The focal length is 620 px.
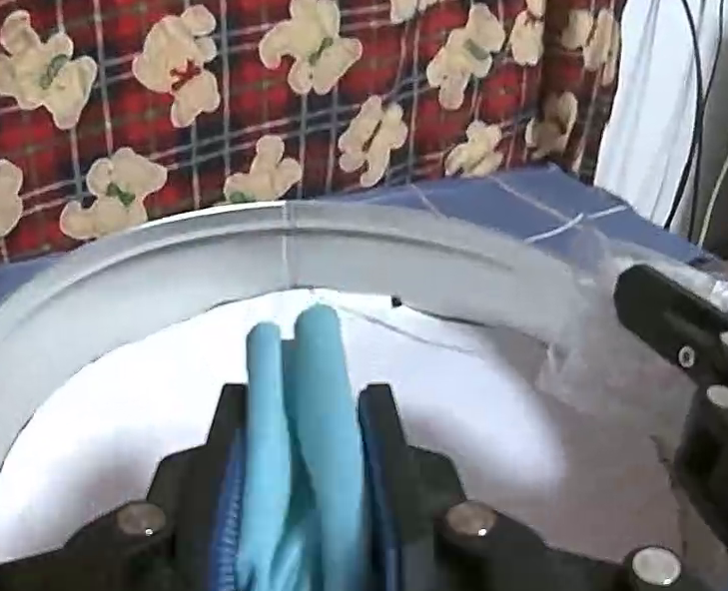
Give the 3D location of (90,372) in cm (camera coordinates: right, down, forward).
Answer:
(-12.6, 3.8, 26.2)

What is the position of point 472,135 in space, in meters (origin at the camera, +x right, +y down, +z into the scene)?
(0.100, -0.142, 0.531)

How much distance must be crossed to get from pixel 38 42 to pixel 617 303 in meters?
0.335

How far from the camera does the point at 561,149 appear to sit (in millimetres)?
571

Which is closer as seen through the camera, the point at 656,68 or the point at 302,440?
the point at 302,440

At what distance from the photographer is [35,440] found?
223 mm

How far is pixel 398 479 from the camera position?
91 millimetres

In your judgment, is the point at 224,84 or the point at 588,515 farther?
the point at 224,84

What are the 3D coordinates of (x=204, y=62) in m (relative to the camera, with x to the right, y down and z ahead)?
(-0.104, -0.153, 0.370)

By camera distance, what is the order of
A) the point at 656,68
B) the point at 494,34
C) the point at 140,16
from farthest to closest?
the point at 656,68 > the point at 494,34 > the point at 140,16

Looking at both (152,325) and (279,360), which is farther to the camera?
(152,325)

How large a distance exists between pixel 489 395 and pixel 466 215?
0.225 m

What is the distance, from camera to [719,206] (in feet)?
2.948

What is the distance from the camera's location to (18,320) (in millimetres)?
210

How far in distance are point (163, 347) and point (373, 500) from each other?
22.0 centimetres

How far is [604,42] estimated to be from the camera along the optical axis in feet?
1.707

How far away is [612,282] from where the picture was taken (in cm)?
16.6

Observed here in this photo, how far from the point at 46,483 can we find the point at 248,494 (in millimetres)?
159

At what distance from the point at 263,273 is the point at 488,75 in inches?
12.04

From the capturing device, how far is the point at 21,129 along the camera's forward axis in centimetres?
32.4

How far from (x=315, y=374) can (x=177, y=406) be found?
16.6 centimetres

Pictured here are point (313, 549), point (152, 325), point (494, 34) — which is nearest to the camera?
point (313, 549)

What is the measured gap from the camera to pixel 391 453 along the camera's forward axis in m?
0.097
